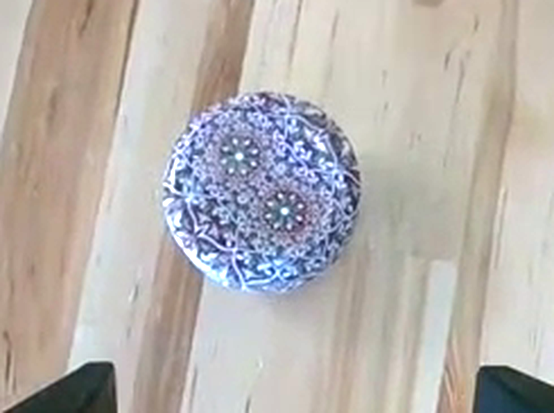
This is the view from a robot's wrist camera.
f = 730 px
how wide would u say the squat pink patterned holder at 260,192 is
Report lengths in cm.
6.1

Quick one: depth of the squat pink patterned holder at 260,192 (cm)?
22.7

